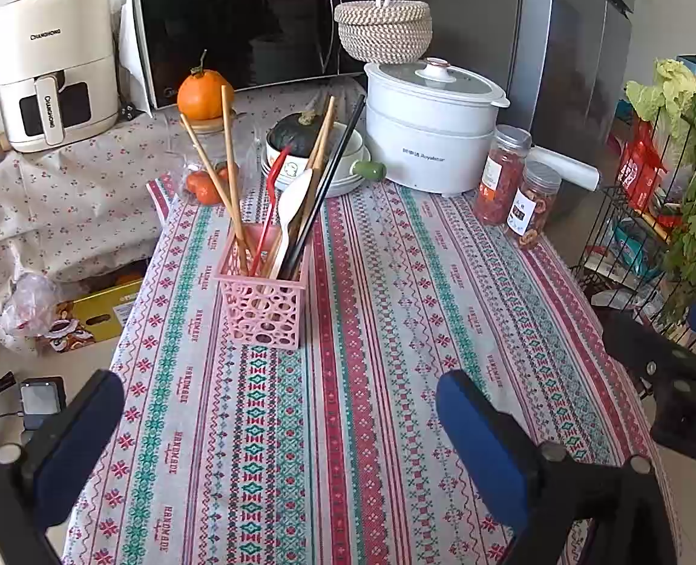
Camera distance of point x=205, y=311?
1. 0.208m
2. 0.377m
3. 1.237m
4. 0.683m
2.
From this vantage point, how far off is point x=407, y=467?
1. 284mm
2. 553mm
1.
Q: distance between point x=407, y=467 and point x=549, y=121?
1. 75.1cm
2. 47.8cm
1.
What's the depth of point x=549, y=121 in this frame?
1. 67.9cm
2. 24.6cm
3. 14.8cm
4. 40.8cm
1.
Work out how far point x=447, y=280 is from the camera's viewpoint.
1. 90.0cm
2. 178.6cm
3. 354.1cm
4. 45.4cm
4.
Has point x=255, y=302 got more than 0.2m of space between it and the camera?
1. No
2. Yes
2.
